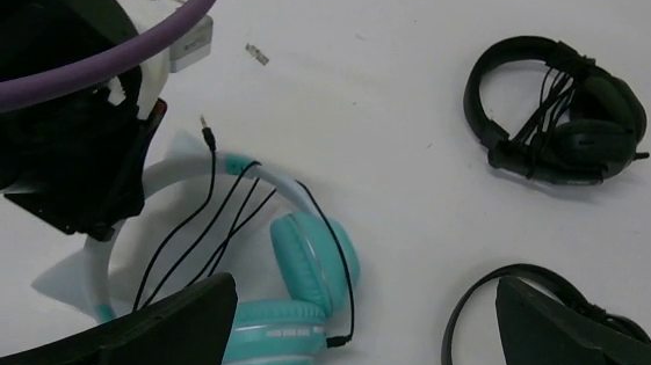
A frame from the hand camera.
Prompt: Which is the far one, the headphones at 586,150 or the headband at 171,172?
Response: headphones

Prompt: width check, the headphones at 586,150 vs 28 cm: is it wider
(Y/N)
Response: N

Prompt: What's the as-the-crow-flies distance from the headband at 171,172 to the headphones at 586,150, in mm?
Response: 370

